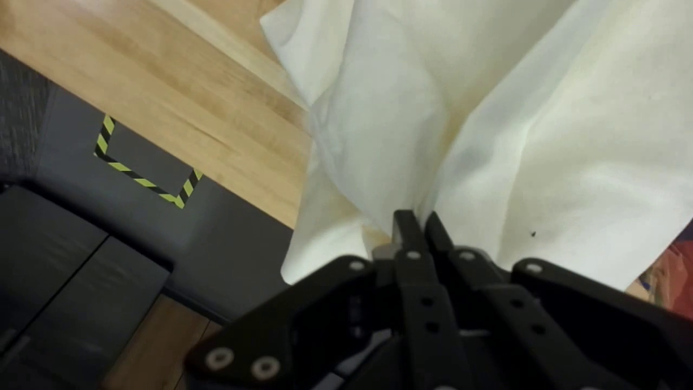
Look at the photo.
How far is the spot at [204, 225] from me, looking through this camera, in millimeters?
Depth: 2108 millimeters.
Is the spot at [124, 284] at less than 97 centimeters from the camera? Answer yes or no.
No.
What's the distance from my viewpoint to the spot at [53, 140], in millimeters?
It's roughly 1893 millimeters from the lens.
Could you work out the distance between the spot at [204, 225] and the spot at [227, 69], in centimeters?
My estimate is 181.2 centimeters.
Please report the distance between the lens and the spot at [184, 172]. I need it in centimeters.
Somewhere near 188.2 centimeters.
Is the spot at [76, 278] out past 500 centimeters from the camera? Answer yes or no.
No.
